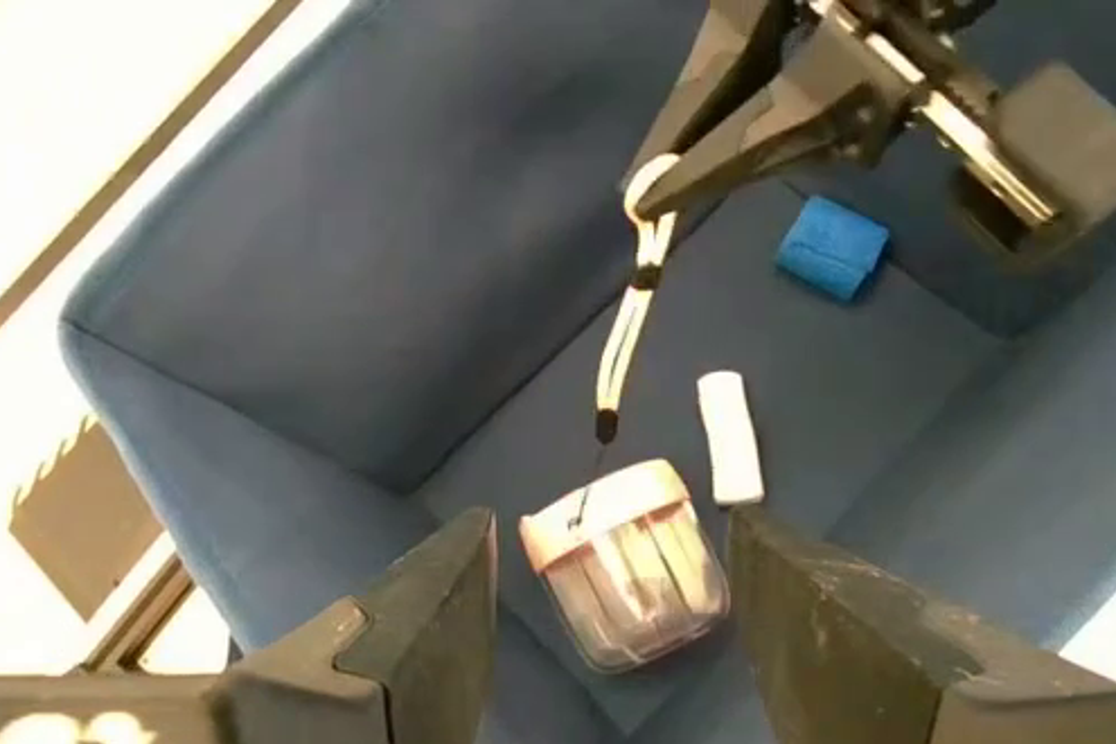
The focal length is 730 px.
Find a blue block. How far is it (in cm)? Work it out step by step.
Pixel: (835, 240)
Opposite edges: (793, 226), (874, 271)
Size in the image = √((874 - 793)² + (271 - 226)²) = 93 px
True size ≈ 5.5 cm
Distance from the camera = focal length × true size / size in the image = 730 × 5.5 / 93 = 43.2 cm
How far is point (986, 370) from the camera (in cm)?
41.3
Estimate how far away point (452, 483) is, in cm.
46.3
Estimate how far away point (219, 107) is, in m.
1.764
